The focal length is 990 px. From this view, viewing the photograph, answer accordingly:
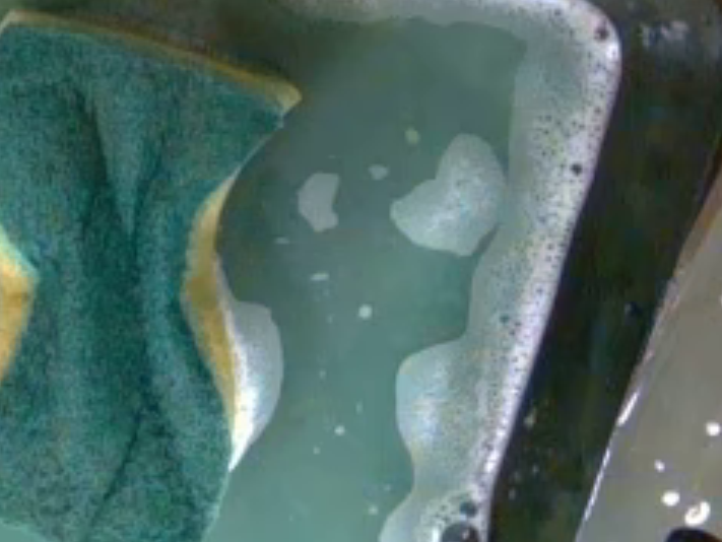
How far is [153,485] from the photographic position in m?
0.181

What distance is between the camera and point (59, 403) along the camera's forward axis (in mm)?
176

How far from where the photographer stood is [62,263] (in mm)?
166

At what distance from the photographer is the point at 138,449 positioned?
0.181 metres

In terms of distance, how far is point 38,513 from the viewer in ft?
0.596

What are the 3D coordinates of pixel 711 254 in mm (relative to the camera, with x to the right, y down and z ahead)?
(87, -5, 273)

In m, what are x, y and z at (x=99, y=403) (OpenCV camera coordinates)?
(-0.048, 0.024, 0.177)

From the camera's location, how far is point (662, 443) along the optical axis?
284 millimetres

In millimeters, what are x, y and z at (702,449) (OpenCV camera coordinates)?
(89, 47, 287)

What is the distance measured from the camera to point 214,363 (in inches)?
7.06

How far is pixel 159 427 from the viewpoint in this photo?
18.0 centimetres

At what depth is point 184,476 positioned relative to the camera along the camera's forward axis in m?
0.182
